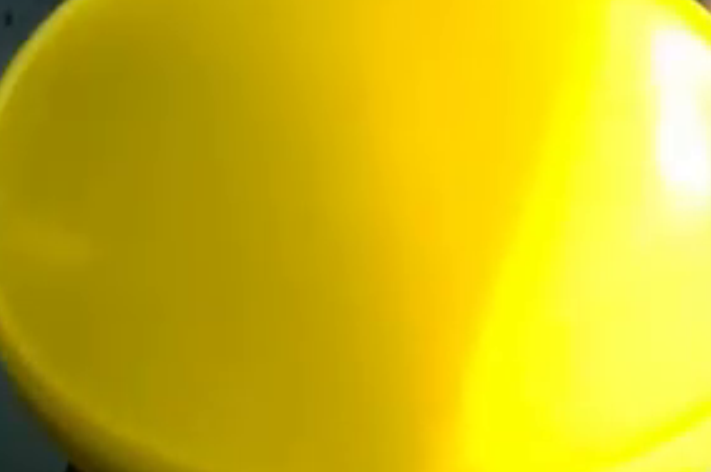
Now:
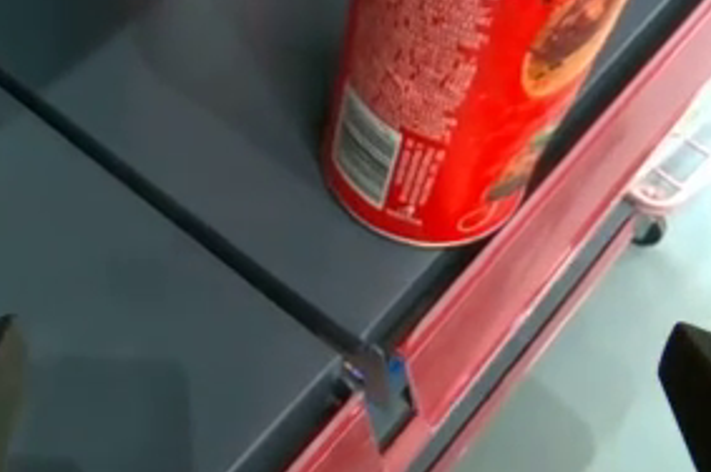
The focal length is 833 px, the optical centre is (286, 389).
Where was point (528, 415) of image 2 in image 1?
out of view
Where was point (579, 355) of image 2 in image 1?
out of view
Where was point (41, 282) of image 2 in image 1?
out of view
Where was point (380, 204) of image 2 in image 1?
out of view
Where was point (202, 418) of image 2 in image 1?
out of view
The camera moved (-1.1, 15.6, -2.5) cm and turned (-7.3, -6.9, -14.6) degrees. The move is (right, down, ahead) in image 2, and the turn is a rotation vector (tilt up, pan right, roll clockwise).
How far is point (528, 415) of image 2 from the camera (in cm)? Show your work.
Match in image 1: out of view, so can't triangulate
Depth ≈ 124.7 cm
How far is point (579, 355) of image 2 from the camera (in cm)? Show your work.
Match in image 1: out of view, so can't triangulate
Depth ≈ 130.2 cm
